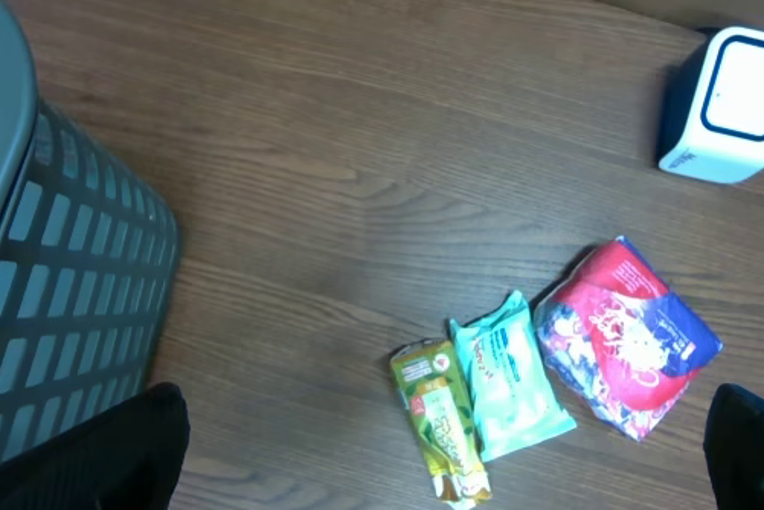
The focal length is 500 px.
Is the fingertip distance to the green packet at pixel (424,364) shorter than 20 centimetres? No
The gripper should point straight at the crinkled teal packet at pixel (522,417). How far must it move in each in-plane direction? Right: 7.3 centimetres, down: 25.9 centimetres
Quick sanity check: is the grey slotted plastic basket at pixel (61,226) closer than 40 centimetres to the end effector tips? Yes
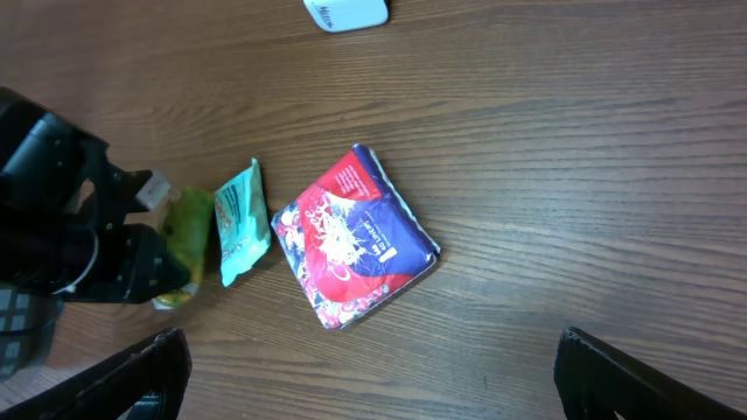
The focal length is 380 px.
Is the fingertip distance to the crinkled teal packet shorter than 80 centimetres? Yes
